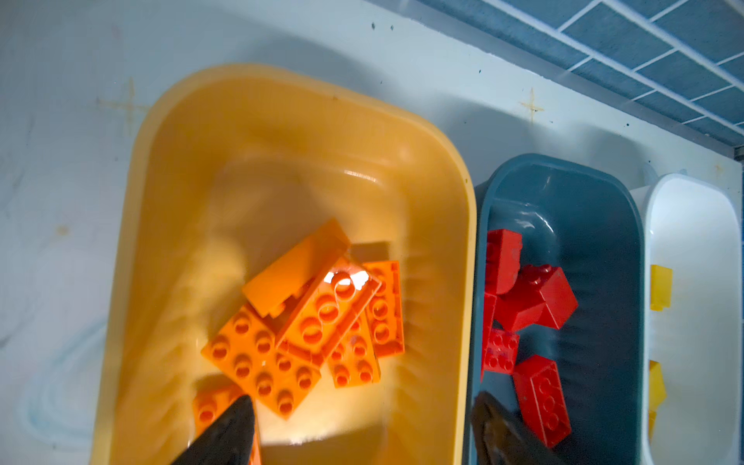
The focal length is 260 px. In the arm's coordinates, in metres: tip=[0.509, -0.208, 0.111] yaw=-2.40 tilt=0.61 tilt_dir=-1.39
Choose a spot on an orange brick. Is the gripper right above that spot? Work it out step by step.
Orange brick: at (297, 267)
Spot straight below the gripper: (320, 345)
Error right in the image ≈ -0.015 m
Error up in the image ≈ 0.045 m
Image right, in the arm's axes = (cos(yaw), sin(yaw)) = (cos(-2.40), sin(-2.40)) = (-0.737, -0.675)
Image up, in the arm's axes = (-sin(yaw), cos(yaw)) = (0.675, -0.737)
Move = error right · image right + error up · image up = -0.015 · (-0.737, -0.675) + 0.045 · (0.675, -0.737) = (0.041, -0.023) m
Goal = tip + move = (0.509, -0.208) + (0.041, -0.023) = (0.550, -0.231) m
Length of the move = √(0.041² + (-0.023)²) = 0.047 m
Lined up (within 0.02 m)? 0.047 ≥ 0.02, so no
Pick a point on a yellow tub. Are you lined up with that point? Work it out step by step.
Yellow tub: at (181, 161)
Spot straight below the gripper: (320, 345)
Error right in the image ≈ -0.071 m
Error up in the image ≈ 0.093 m
Image right, in the arm's axes = (cos(yaw), sin(yaw)) = (cos(-2.40), sin(-2.40)) = (-0.737, -0.675)
Image up, in the arm's axes = (-sin(yaw), cos(yaw)) = (0.675, -0.737)
Move = error right · image right + error up · image up = -0.071 · (-0.737, -0.675) + 0.093 · (0.675, -0.737) = (0.115, -0.021) m
Goal = tip + move = (0.509, -0.208) + (0.115, -0.021) = (0.624, -0.229) m
Length of the move = √(0.115² + (-0.021)²) = 0.117 m
Lined up (within 0.02 m)? 0.117 ≥ 0.02, so no
